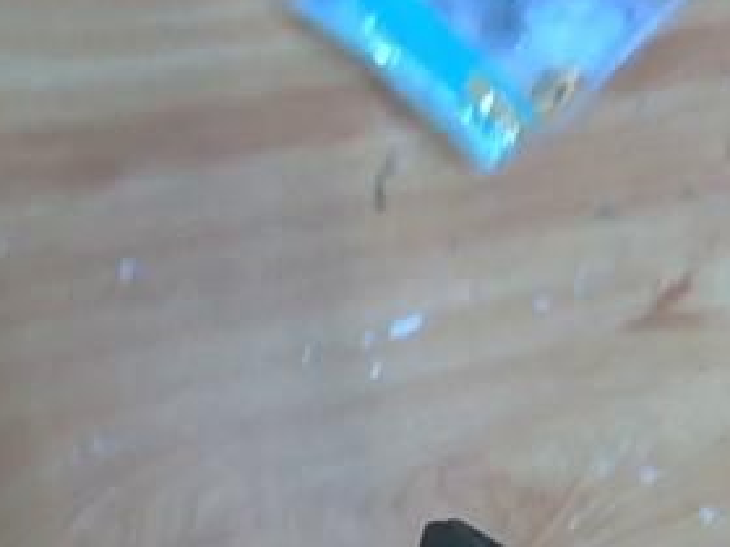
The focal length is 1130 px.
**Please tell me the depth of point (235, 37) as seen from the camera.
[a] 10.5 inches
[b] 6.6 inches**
a

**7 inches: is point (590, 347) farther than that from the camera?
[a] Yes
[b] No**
a

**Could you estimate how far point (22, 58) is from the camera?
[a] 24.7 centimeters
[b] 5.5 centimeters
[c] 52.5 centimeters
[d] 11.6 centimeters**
a

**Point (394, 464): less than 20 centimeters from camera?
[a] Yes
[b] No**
b

